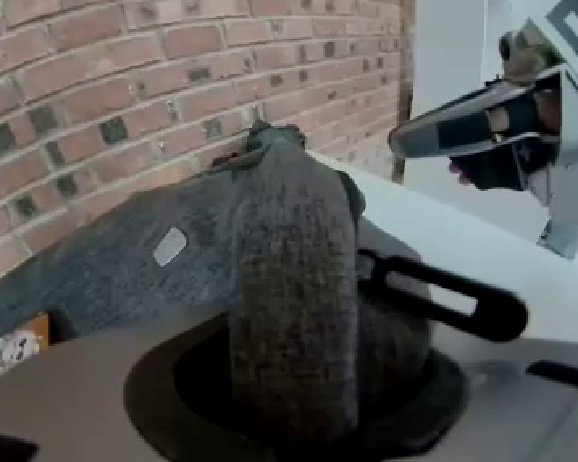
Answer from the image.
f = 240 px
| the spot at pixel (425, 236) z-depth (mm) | 330 |
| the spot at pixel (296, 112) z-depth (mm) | 552 |
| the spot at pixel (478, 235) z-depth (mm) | 312 |
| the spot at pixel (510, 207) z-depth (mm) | 783 |
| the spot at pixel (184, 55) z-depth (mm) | 334 |
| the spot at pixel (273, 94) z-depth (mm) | 487 |
